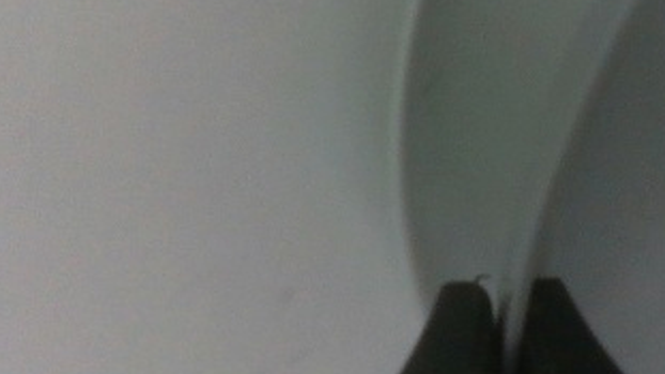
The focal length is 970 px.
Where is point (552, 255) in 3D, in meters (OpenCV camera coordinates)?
(0.032, 0.010, 0.140)

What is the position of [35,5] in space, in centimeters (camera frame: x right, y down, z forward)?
(-5.0, -3.1, 17.4)

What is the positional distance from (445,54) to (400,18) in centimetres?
1.1

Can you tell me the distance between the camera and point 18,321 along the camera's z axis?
7.32 inches

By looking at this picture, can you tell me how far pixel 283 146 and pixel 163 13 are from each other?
3.2 cm

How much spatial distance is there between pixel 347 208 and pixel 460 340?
0.093 m

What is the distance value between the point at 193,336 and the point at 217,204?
0.026m

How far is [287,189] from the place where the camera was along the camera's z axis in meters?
0.187

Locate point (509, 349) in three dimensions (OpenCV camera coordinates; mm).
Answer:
(21, 19, 113)

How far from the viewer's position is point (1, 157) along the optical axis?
0.178 meters

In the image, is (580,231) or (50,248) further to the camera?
(50,248)

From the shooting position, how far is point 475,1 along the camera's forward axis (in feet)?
0.586

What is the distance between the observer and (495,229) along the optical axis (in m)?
0.187

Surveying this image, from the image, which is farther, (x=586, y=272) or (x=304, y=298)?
(x=304, y=298)

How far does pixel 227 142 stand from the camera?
18.4 centimetres

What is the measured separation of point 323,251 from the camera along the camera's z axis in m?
0.192

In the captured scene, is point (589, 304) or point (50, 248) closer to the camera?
point (589, 304)

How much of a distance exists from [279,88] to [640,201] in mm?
75

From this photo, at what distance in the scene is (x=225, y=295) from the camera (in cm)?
19.0

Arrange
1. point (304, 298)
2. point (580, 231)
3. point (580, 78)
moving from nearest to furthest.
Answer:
1. point (580, 231)
2. point (580, 78)
3. point (304, 298)

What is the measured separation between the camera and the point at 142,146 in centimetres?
18.2

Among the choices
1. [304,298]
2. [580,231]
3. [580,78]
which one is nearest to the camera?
[580,231]
